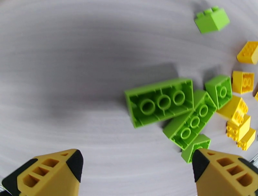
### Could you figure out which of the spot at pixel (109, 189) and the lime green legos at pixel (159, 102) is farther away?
the spot at pixel (109, 189)

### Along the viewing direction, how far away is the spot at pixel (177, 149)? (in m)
0.164 m

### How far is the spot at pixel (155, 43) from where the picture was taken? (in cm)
12.9 cm

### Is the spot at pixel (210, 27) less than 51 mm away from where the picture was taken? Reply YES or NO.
NO

